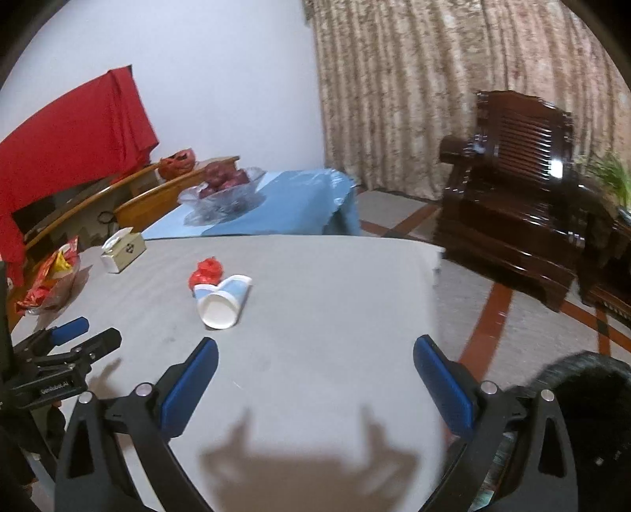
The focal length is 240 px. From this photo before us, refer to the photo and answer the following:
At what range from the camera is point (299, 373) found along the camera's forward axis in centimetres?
22.7

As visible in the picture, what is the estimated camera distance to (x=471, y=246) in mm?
989

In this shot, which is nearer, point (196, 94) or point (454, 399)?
point (454, 399)

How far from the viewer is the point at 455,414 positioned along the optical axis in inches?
2.40

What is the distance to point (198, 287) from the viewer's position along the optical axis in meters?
0.317

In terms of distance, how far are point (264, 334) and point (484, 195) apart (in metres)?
1.193

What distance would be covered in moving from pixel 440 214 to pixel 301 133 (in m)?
1.622

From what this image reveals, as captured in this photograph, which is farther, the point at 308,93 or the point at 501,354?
the point at 308,93

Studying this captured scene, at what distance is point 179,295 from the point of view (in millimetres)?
358

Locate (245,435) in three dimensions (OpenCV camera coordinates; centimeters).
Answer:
(-6.3, 15.0, 17.4)

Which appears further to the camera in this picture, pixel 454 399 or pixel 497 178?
pixel 497 178

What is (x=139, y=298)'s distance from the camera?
36.7cm

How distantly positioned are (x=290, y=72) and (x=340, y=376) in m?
2.435

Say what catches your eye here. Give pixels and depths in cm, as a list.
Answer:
- cup (222, 299): 27.5 cm
- red wrapper (206, 272): 33.8 cm
- dark wooden armchair (517, 197): 94.8 cm
- table (335, 295): 31.6 cm

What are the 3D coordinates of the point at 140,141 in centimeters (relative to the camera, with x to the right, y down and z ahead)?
(-93.8, -68.4, 90.6)

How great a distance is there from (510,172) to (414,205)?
84.8cm

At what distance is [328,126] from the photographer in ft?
7.158

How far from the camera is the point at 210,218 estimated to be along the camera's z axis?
0.617m
